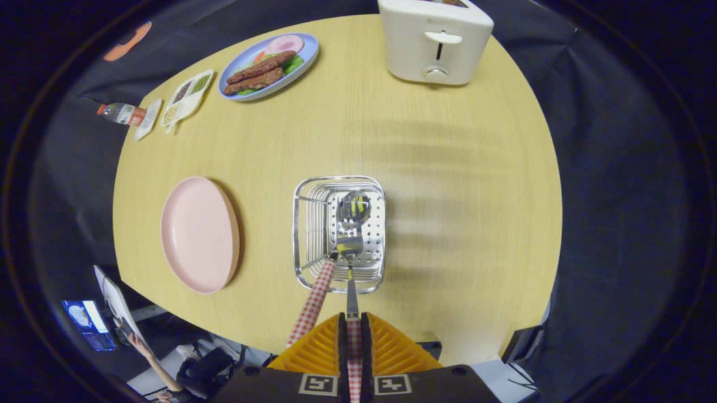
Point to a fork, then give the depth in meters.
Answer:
[355,207], 0.256 meters

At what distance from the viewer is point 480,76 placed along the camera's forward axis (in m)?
0.270

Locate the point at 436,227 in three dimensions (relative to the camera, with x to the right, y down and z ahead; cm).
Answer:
(9.8, 3.6, 26.2)

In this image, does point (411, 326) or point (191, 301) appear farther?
point (191, 301)

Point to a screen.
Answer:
(89, 323)

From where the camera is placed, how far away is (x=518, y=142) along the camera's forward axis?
0.254 meters

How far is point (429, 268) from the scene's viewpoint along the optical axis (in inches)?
10.10

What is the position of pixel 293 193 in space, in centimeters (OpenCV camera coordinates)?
(-9.1, -1.4, 29.6)

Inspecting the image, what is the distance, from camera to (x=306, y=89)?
1.021ft

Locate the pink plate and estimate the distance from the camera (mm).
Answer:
(199, 234), 308 mm

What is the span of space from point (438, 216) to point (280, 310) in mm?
277

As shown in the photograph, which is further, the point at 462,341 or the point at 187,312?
the point at 187,312

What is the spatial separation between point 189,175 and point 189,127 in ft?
0.459

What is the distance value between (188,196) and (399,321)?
16.64 inches

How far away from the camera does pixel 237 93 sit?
0.315 m

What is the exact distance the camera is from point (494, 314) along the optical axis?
0.750ft

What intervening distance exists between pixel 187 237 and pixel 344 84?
40.8 centimetres

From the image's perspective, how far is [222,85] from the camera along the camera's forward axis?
31.1cm

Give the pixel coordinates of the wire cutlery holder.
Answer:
(301, 226)

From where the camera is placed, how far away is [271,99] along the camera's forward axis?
32.0 centimetres

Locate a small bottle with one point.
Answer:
(121, 114)

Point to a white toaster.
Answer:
(434, 37)

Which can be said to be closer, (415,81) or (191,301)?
(415,81)
